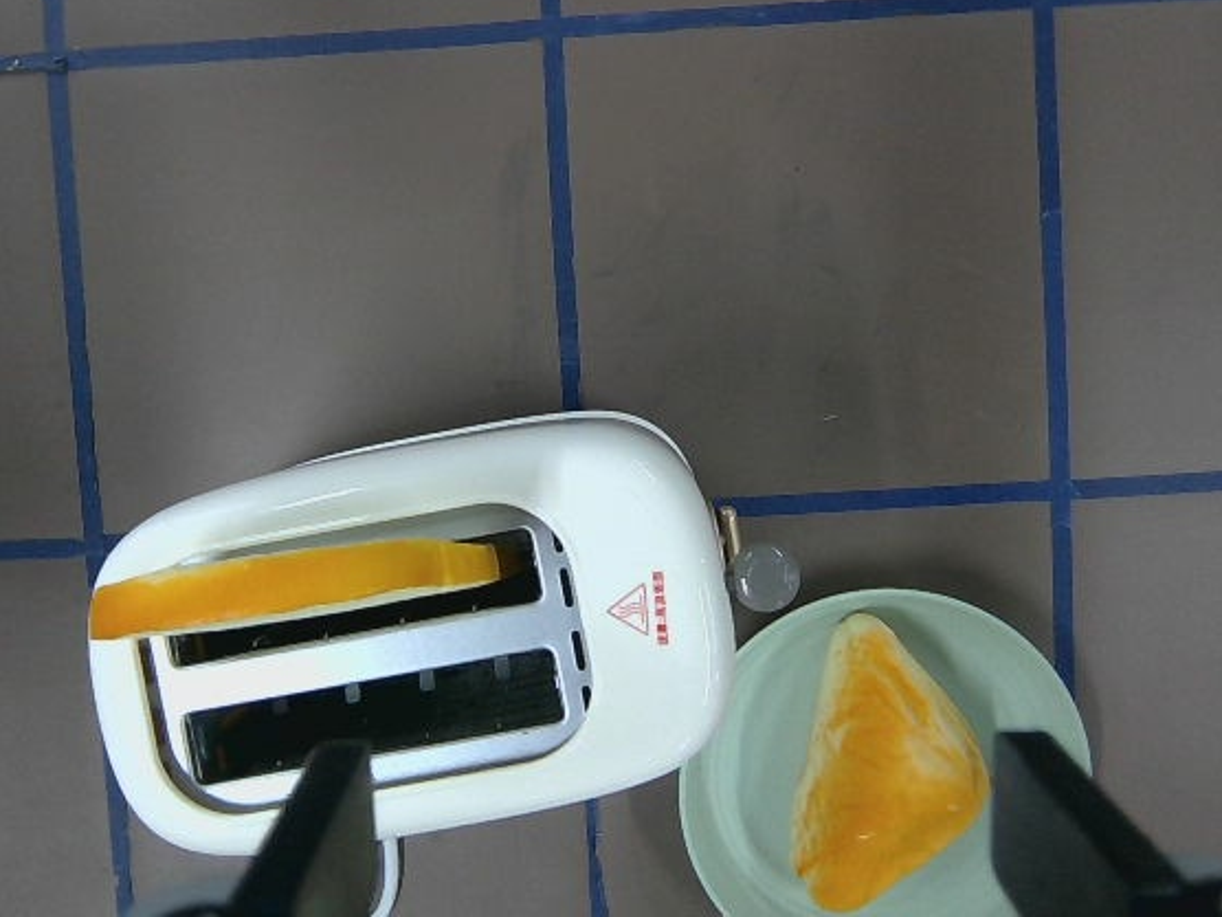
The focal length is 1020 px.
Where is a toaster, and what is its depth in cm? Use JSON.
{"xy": [568, 680], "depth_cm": 34.8}
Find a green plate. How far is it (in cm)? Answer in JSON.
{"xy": [739, 783], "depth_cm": 51.4}
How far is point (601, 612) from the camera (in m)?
0.344
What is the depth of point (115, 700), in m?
0.346
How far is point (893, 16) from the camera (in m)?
0.493
